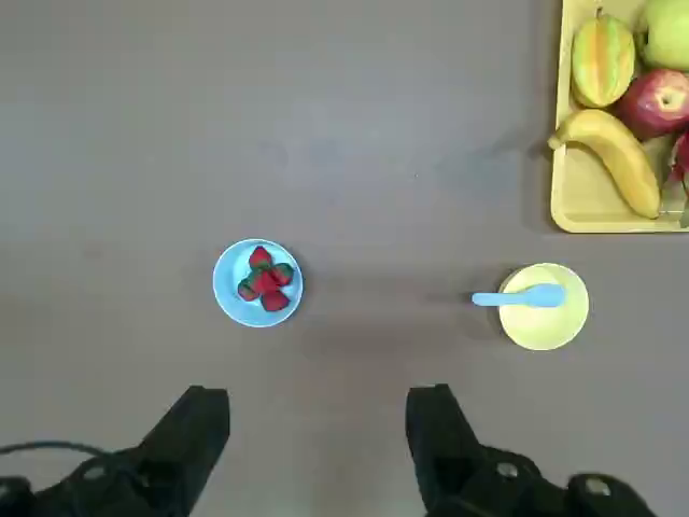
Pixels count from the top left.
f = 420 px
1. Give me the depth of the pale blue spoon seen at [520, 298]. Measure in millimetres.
It's roughly 550 millimetres from the lens.
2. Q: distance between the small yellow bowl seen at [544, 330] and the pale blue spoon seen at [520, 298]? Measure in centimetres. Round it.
Looks like 7 centimetres.
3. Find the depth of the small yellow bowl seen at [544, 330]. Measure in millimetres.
I'd estimate 576 millimetres.
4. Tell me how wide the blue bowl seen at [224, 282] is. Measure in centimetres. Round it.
Something like 12 centimetres.
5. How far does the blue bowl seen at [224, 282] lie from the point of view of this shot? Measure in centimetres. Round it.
That's 57 centimetres.
